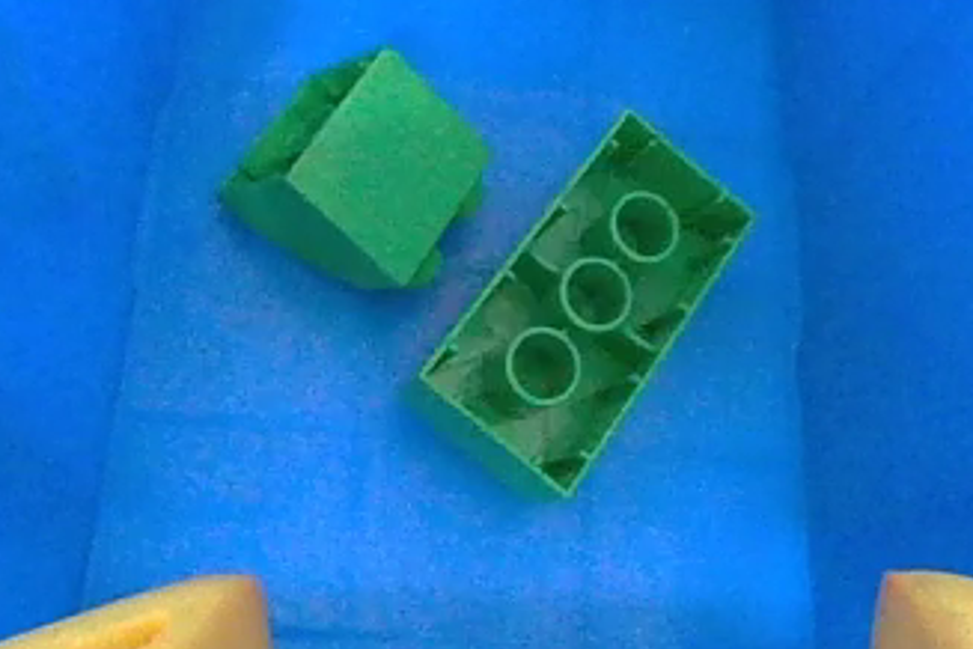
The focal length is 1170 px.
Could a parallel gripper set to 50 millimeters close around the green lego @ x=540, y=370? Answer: Yep.
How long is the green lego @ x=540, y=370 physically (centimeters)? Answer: It measures roughly 6.6 centimeters.
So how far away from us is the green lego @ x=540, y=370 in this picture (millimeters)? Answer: Around 205 millimeters.
